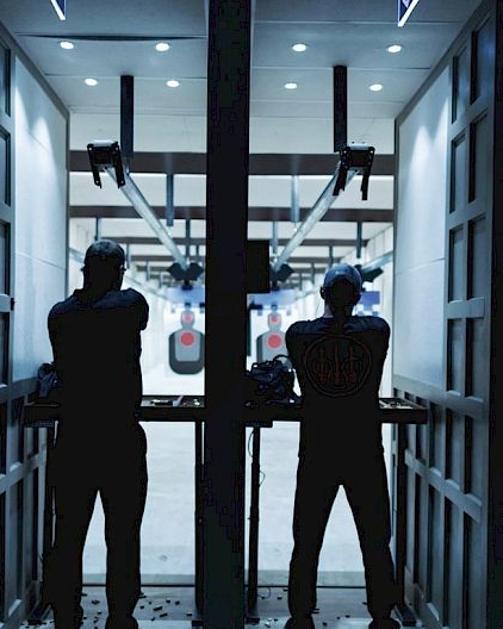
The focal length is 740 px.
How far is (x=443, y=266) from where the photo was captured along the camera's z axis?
10.7 ft

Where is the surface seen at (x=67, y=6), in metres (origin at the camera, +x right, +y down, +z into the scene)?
(-0.71, -1.18, 2.87)

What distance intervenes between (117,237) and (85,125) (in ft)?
22.1

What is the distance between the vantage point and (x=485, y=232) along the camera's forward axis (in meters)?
2.66

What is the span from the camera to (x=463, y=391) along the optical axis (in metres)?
2.85

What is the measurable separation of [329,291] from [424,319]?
842mm

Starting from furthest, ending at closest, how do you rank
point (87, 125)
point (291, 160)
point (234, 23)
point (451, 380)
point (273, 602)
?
point (291, 160) → point (87, 125) → point (273, 602) → point (451, 380) → point (234, 23)

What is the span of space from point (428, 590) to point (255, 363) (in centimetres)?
132

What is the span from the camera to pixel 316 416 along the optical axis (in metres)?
2.87

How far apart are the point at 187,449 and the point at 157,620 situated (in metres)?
5.17

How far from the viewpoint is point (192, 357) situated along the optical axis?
20.5m

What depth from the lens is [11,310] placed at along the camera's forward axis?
10.1 ft

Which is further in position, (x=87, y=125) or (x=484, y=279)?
(x=87, y=125)

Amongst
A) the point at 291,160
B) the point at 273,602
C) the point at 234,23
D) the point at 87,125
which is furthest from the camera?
the point at 291,160

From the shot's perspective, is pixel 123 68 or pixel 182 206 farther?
pixel 182 206

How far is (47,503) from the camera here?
11.1 feet

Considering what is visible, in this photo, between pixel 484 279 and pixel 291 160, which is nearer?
pixel 484 279

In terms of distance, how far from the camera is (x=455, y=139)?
308cm

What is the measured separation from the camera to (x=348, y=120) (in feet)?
14.8

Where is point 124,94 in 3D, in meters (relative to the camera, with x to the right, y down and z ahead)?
(-0.63, -1.10, 3.72)

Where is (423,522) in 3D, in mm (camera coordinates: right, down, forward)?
(809, 978, 3474)

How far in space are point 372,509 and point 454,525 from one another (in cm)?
37

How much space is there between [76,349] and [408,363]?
1.87 m
